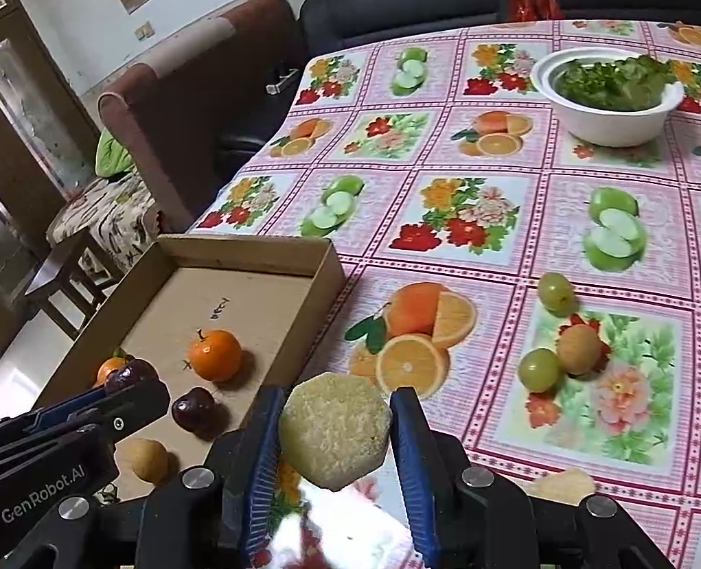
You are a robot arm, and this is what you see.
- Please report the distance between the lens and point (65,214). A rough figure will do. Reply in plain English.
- Point (65,214) has a depth from the camera of 86 in.
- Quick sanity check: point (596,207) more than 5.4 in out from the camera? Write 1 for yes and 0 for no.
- 1
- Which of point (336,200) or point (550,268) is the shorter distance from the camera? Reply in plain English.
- In this photo, of point (336,200) and point (550,268), the one closer to the camera is point (550,268).
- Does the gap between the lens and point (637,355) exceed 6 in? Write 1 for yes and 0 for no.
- 1
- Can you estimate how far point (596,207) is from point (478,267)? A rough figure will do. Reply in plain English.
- Going straight from point (478,267) to point (596,207) covers 4 in.
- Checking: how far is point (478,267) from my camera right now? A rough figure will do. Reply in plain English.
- From where the picture was taken, point (478,267) is about 11 in away.
